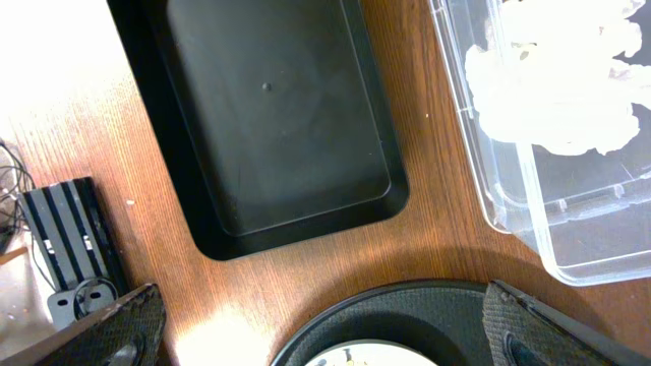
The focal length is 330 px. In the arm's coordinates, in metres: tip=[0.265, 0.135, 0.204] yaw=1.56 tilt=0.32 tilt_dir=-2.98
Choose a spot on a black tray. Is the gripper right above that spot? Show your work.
Black tray: at (254, 67)
Going straight down, the gripper lands at: (338, 187)
Error right in the image: about -0.076 m
Error up in the image: about 0.107 m
Image right, in the arm's axes = (cos(yaw), sin(yaw)) = (cos(1.56), sin(1.56)) = (0.011, 1.000)
Image up, in the arm's axes = (-sin(yaw), cos(yaw)) = (-1.000, 0.011)
Move = error right * image right + error up * image up = -0.076 * (0.011, 1.000) + 0.107 * (-1.000, 0.011) = (-0.108, -0.075) m
Goal = tip + move = (0.265, 0.135) + (-0.108, -0.075) = (0.157, 0.060) m
Distance to move = sqrt((-0.108)^2 + (-0.075)^2) = 0.131 m
Lined up (within 0.02 m)? 0.131 >= 0.02, so no
